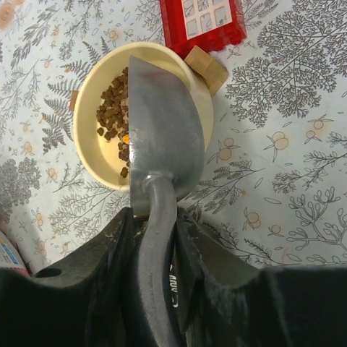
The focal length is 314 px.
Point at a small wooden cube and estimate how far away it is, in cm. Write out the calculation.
Position in the image: (207, 66)
Edges: (199, 75), (215, 59)
Size in pixels = sqrt((215 - 199)**2 + (75 - 59)**2) = 23 px
True size ~ 1.8 cm
Distance from the camera = focal length * true size / size in pixels = 314 * 1.8 / 23 = 24.6 cm
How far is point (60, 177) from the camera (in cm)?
38.1
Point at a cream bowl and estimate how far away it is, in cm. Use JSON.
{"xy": [92, 138], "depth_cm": 30.8}
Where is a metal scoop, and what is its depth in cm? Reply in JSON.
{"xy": [164, 138], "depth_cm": 14.8}
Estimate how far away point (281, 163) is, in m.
0.26
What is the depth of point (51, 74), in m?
0.39
